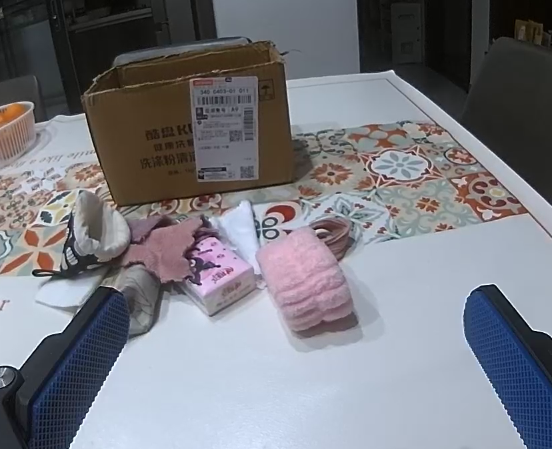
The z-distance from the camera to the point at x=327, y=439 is 0.237 meters.
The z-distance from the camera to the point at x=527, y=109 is 0.509 meters.
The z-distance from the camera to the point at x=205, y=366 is 0.294 meters.
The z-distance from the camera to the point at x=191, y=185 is 0.482 meters.
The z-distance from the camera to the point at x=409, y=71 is 3.290 meters.
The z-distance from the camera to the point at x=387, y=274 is 0.351 meters.
